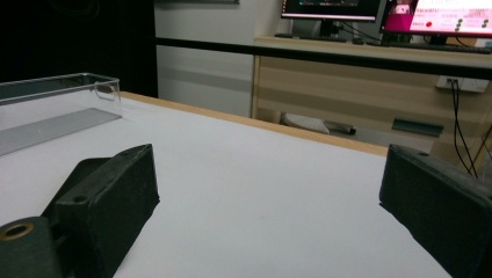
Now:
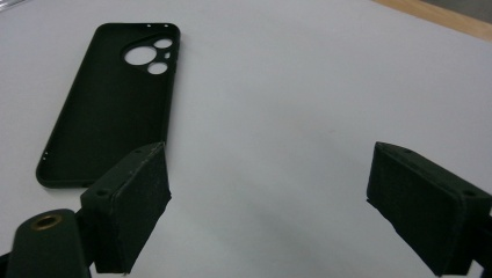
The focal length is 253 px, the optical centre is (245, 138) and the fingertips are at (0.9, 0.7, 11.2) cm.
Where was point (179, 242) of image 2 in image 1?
out of view
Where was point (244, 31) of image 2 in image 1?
[195, 158]
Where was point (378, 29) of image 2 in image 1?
[293, 150]
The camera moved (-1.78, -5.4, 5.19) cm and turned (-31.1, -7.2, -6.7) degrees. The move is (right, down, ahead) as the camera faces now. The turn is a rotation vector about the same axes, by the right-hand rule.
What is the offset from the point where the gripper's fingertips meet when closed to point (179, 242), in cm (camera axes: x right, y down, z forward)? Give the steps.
Match in image 1: out of view, so can't triangulate
Depth by eye ≈ 14.8 cm
Right of the camera = (x - centre x) * depth / focal length = (179 - 245) * 14.8 / 253 = -3.9 cm
Down from the camera = (y - centre y) * depth / focal length = (242 - 138) * 14.8 / 253 = 6.1 cm
Offset = (right, down, depth) - fingertips = (-3.9, 6.1, 14.8) - (0.9, 0.7, 11.2) = (-4.8, 5.4, 3.6) cm
Is that point where the fingertips would close? no
